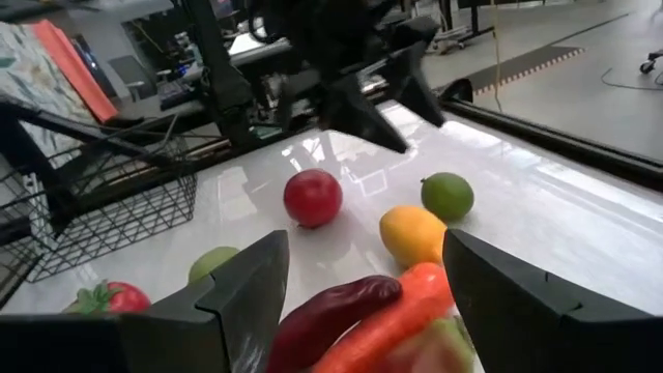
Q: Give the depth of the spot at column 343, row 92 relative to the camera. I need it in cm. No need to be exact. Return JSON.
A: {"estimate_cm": 28}
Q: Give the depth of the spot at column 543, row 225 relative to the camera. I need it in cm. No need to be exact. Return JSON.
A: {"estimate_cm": 31}
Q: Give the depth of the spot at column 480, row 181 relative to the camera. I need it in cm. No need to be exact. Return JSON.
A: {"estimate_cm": 40}
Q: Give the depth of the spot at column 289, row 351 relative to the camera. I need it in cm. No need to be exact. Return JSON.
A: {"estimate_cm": 23}
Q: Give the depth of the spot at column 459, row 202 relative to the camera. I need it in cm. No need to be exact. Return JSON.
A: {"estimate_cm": 33}
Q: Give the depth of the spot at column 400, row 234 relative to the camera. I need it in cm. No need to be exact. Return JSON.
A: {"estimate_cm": 30}
